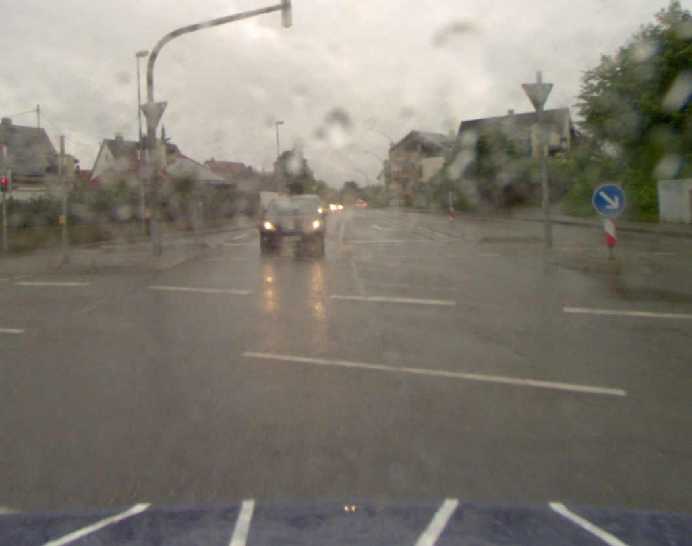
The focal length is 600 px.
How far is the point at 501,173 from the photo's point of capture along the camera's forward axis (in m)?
42.3

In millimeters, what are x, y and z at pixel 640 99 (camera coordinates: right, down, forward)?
(12847, -8012, 28905)

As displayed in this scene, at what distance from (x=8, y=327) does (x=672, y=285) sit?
32.8 ft

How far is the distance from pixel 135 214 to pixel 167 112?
38.8 ft

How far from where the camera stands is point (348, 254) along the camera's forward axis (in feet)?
50.0

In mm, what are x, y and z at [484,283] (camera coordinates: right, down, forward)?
(2204, 120, 10899)

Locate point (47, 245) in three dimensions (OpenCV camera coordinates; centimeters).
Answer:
(-1197, -105, 2215)

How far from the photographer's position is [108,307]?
8687 mm

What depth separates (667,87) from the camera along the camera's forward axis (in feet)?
92.3

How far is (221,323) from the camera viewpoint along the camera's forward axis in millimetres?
7694

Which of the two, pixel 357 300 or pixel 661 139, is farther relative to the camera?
pixel 661 139

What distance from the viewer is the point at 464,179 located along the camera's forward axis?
44.9 m

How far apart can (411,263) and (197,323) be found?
6.81 meters

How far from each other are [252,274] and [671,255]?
9.50m

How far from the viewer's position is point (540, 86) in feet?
48.1

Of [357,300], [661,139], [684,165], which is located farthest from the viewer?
[661,139]

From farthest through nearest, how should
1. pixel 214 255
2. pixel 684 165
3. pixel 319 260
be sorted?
pixel 684 165 → pixel 214 255 → pixel 319 260

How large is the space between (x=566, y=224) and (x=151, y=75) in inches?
735

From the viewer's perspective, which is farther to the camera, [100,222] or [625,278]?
[100,222]

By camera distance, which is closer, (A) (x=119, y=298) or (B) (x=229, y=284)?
(A) (x=119, y=298)

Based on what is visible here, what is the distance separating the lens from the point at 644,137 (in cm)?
3037

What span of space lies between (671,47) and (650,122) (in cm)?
340

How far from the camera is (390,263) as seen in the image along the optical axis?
44.6 ft
